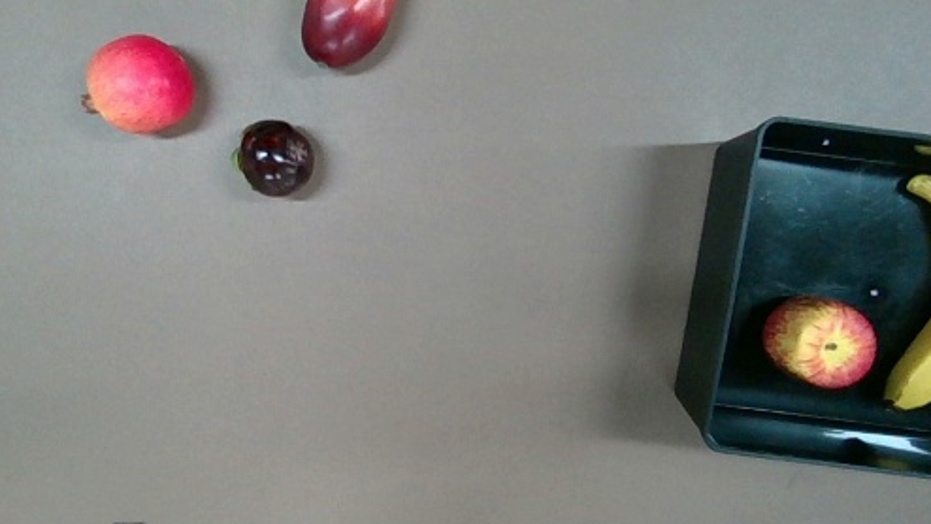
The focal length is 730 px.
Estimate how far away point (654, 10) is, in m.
0.590
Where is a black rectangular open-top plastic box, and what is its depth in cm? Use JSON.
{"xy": [811, 213], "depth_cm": 60.3}
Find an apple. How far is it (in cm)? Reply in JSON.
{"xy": [820, 338], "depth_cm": 54.9}
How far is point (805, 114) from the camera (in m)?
0.595
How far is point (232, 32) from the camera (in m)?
0.607
